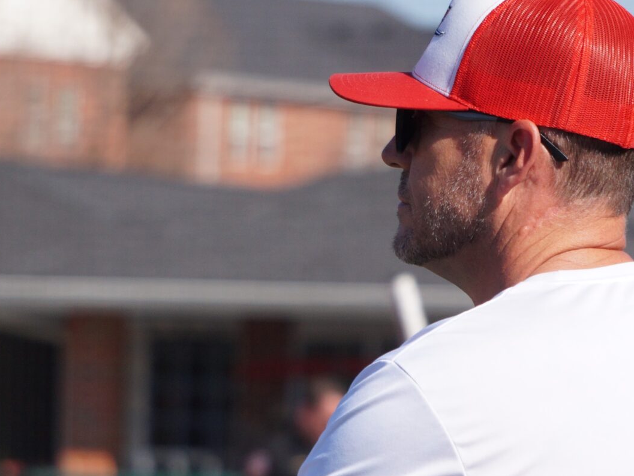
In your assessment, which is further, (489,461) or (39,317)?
(39,317)

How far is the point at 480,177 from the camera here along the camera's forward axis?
3.90m

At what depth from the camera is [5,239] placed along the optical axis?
153ft

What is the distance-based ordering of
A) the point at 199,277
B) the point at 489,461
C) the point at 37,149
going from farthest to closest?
the point at 37,149 → the point at 199,277 → the point at 489,461

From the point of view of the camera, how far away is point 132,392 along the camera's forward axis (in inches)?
1661

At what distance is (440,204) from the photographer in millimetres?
3949

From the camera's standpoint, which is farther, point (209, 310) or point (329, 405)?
point (209, 310)

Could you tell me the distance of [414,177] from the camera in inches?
158

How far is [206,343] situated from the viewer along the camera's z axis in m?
42.7

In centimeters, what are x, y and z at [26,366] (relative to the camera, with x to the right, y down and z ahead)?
(-401, 177, 4865)

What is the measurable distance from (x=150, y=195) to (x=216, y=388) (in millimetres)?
8656

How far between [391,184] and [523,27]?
4515 centimetres

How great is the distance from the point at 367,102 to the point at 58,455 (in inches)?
1554

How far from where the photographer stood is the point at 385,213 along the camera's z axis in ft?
152

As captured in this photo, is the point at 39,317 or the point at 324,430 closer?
the point at 324,430

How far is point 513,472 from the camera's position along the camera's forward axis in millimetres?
3428

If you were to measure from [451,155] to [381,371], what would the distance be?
1.50 ft

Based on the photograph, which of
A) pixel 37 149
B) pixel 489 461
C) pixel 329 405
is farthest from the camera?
pixel 37 149

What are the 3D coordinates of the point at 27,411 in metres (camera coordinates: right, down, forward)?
(-3.95, 2.37, 48.23)

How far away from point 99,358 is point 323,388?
954 inches

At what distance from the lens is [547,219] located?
3.87 metres

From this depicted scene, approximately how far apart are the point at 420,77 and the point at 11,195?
152 feet

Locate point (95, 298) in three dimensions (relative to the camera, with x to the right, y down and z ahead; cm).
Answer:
(-256, 69, 4079)
